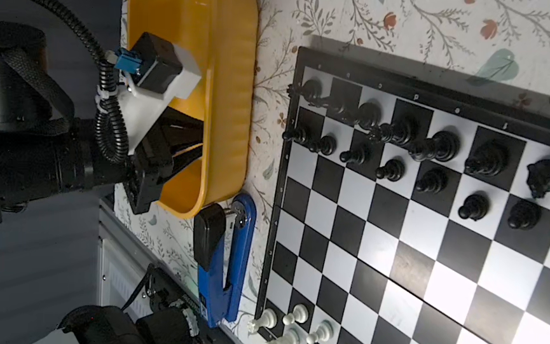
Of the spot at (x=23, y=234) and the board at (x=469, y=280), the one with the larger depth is the spot at (x=23, y=234).
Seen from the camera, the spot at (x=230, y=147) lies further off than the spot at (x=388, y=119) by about 13.4 cm.
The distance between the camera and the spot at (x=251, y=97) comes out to 44.7 cm.
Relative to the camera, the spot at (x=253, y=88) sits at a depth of 44.5 cm.
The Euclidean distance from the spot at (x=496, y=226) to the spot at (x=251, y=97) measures 26.9 cm.
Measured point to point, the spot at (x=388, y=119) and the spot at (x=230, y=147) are 18.7 cm apart.
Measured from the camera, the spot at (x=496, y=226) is 26.3 cm away.
